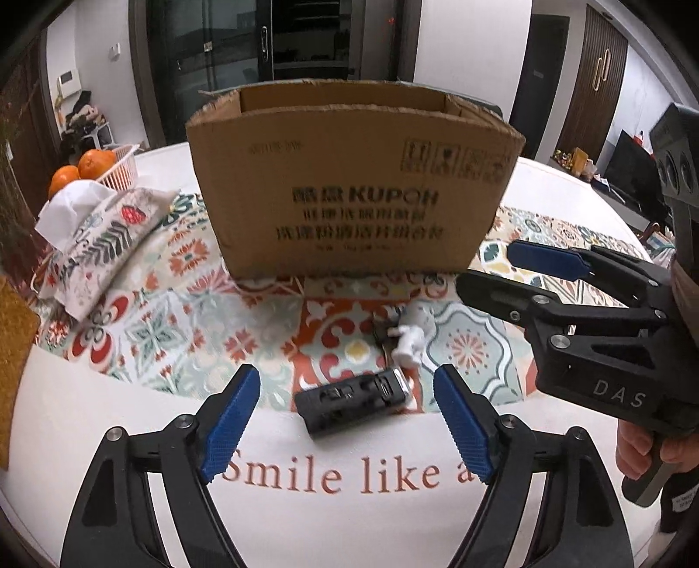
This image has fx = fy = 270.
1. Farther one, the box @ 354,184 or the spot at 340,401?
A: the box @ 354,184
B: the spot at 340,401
A
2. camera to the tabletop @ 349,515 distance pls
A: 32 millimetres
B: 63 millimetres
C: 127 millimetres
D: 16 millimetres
C
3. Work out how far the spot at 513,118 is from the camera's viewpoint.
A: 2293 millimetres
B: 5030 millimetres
A
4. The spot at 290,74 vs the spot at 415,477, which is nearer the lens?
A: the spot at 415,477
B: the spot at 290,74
A
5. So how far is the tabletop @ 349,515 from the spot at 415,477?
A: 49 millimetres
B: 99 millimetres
A
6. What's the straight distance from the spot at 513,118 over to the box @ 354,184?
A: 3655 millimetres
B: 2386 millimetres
A
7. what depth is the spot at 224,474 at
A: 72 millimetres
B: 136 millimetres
B
